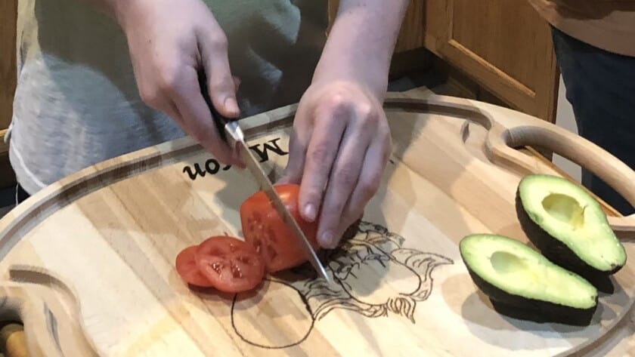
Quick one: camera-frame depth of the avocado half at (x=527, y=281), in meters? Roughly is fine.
about 0.92 meters

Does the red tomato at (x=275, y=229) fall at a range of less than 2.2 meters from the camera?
yes

